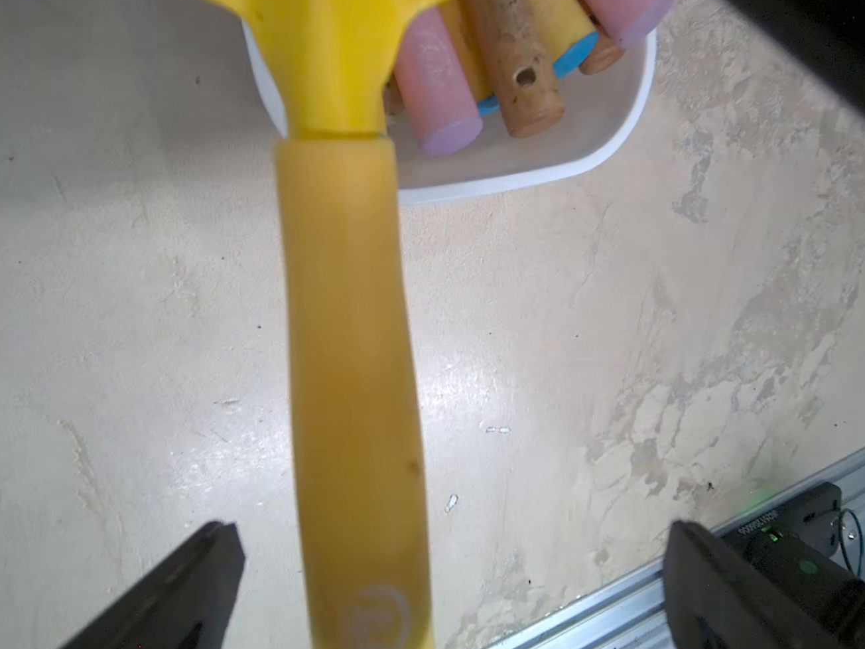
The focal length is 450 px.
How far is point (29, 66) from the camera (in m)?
0.166
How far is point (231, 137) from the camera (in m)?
0.195
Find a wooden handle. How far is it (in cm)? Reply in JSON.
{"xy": [495, 0], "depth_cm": 14.9}
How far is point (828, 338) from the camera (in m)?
0.378
